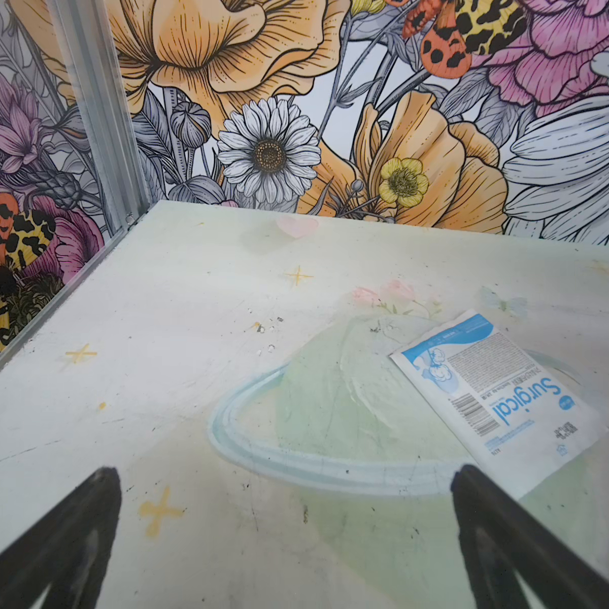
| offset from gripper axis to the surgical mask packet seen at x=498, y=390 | Right 14.8 cm; down 7.8 cm. |
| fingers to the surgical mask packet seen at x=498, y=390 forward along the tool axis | 12.5 cm. |
